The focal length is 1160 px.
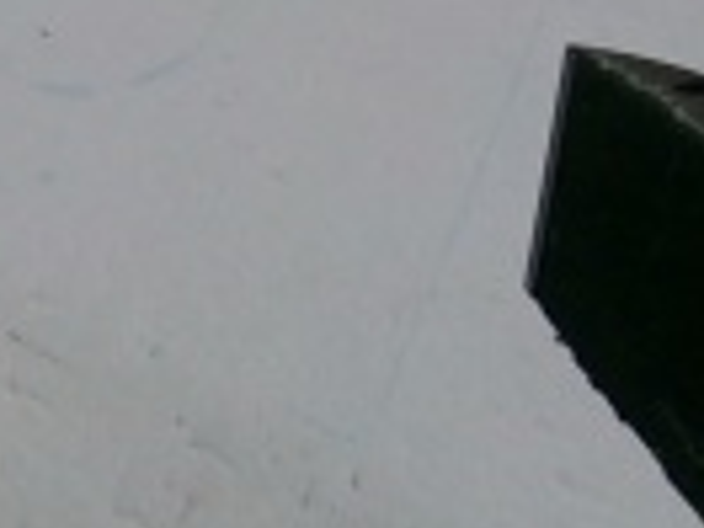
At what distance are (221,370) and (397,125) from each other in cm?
8.4

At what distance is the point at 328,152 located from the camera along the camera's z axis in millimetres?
261

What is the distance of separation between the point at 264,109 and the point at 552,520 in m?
0.11

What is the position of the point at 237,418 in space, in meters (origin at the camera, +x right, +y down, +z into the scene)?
(-0.021, 0.027, 0.208)

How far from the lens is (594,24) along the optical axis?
31.7 cm

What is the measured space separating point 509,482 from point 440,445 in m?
0.01

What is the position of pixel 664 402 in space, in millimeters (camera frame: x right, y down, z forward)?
(24, 11, 104)

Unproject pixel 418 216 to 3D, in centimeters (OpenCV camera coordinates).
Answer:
(1.3, -1.0, 25.4)

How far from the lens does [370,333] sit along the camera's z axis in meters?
0.23

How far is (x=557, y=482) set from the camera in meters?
0.22

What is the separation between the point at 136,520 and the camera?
0.19 meters

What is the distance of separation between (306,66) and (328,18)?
0.02 m

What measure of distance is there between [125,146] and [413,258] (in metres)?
0.06

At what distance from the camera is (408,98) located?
11.01 inches

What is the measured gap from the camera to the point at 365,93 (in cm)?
27.7

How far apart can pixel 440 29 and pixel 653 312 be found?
20.7cm

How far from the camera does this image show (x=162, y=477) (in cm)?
19.5

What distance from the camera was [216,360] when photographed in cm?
21.5
